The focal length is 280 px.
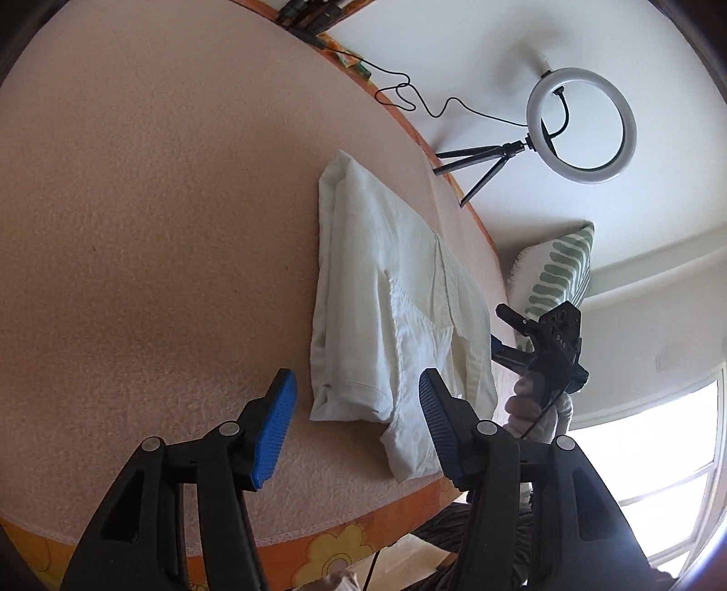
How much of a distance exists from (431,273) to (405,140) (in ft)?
0.955

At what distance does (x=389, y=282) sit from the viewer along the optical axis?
166 mm

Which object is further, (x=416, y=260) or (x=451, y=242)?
(x=451, y=242)

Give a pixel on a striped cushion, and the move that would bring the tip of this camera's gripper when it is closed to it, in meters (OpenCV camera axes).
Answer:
(556, 268), offset (0.688, -0.145, 0.656)

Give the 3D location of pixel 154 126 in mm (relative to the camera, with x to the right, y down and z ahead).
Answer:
(-123, -104, 107)

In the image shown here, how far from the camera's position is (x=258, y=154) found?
165 mm

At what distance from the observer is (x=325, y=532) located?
0.130m

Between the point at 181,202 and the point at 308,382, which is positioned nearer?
the point at 181,202

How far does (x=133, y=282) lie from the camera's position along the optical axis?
9.5cm

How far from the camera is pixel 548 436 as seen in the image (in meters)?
0.261

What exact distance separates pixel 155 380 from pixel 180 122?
0.152 meters

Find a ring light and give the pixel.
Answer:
(579, 125)

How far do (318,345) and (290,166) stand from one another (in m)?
0.133

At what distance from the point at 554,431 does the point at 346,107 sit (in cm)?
48.8

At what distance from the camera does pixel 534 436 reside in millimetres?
269

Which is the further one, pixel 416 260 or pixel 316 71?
pixel 316 71

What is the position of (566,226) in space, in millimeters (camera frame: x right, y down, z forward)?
(739, -262, 762)

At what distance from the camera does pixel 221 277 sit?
0.130 meters

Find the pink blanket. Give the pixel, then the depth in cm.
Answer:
[159, 227], 10.8 cm

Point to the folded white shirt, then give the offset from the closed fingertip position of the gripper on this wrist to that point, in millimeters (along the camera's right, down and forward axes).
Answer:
[390,309], offset (18, -30, 26)

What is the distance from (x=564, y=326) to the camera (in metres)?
0.300
